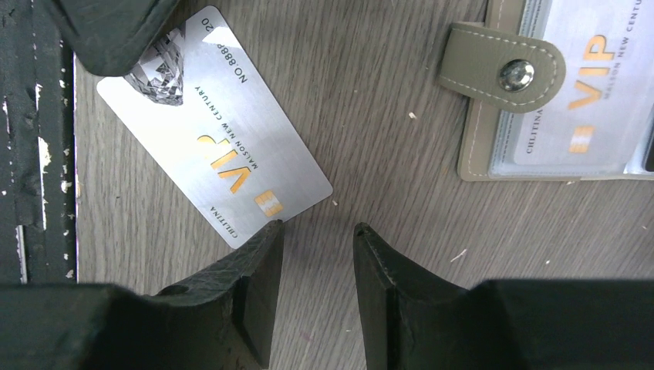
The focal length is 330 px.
Input: If the arm jogs its gripper a bit to the left in the camera image, does that move it toward or away from the white VIP card at (193, 103)?
Output: Toward.
Input: Which half of the photo, right or left, would you crop off to keep the part of the card holder at (559, 121)?
Output: Left.
Input: To push the white VIP card at (193, 103) aside, should the gripper travel along the right or left part of the frame?
Output: Left.
